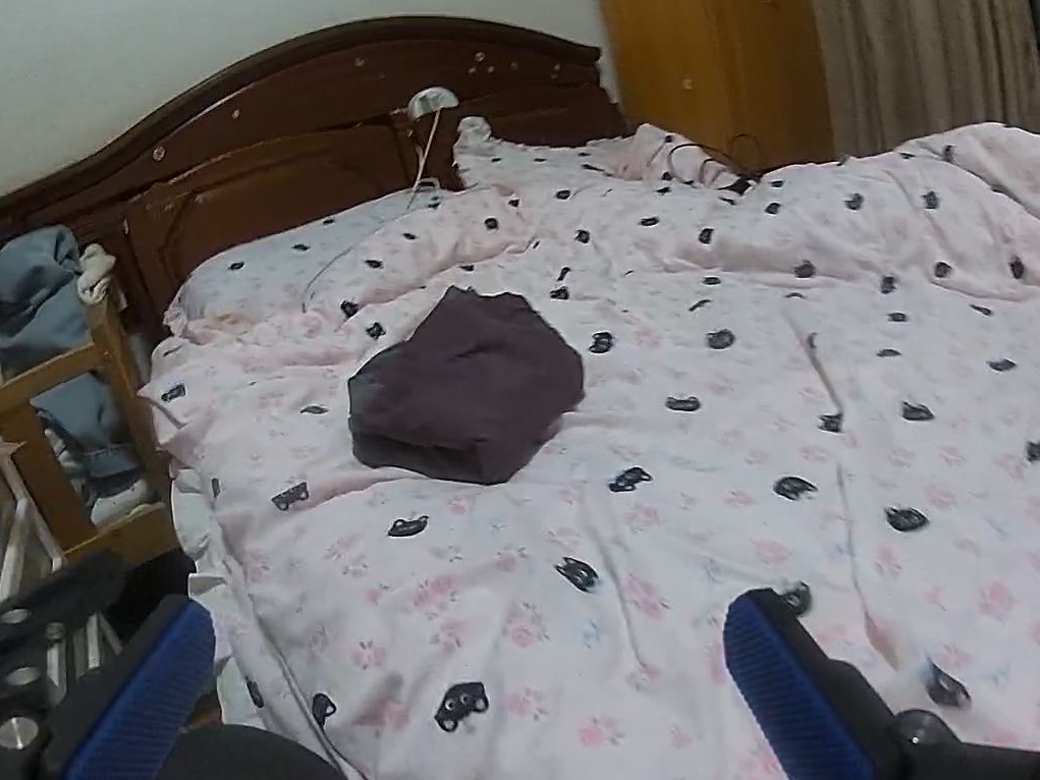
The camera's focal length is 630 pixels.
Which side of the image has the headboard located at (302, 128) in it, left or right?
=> Left.
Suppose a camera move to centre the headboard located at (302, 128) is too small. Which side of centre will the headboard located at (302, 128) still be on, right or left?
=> Left.
